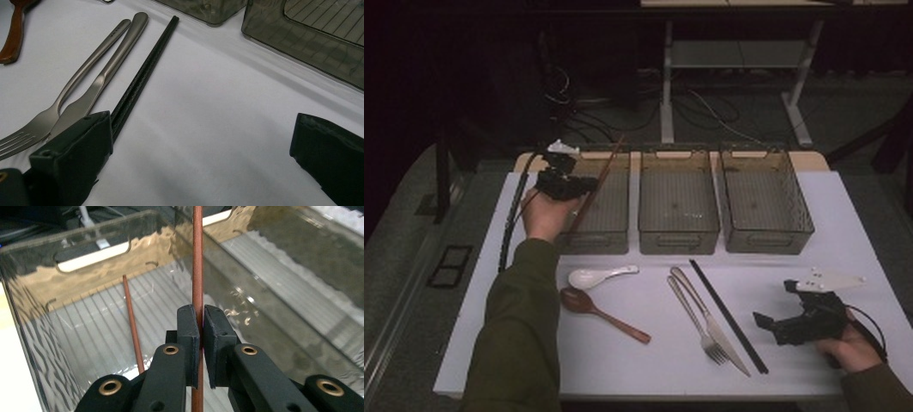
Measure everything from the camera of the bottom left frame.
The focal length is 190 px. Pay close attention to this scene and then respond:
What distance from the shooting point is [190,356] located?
80 mm

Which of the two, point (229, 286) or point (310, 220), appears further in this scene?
point (310, 220)

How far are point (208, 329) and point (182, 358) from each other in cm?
2.6

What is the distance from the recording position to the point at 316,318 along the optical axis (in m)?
0.246

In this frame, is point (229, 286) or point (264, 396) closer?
point (264, 396)

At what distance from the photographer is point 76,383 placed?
0.570 ft

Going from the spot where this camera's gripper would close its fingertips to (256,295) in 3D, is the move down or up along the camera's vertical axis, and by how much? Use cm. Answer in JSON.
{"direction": "up", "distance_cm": 2.0}

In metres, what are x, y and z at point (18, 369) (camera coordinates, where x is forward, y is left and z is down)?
(0.175, 0.155, 0.057)

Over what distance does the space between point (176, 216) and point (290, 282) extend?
193 millimetres

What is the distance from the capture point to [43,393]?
0.102 meters

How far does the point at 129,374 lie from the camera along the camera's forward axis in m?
0.183

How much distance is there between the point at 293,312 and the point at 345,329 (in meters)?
0.153

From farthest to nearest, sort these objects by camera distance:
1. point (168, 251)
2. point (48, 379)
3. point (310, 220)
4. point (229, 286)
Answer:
1. point (310, 220)
2. point (168, 251)
3. point (229, 286)
4. point (48, 379)

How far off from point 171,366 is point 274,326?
0.368 ft

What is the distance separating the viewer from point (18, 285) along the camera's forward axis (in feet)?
0.533

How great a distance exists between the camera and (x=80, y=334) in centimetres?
20.1

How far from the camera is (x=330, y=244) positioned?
0.795 feet

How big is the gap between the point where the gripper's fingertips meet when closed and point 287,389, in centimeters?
6.6

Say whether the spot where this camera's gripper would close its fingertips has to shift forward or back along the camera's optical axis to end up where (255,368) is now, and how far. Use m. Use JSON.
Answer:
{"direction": "back", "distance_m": 0.052}

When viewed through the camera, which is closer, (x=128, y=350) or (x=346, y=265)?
(x=128, y=350)

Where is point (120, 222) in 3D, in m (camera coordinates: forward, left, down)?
(0.203, 0.067, -0.094)

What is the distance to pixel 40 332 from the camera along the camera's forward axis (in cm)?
15.1

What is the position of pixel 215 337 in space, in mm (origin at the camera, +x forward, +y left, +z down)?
(79, -14, 12)

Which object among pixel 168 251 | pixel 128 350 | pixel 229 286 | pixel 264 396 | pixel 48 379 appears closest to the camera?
pixel 264 396

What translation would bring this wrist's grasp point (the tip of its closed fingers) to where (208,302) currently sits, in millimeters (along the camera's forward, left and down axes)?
(97, -20, -15)

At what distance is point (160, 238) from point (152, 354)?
14.1cm

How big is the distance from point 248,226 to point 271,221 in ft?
0.148
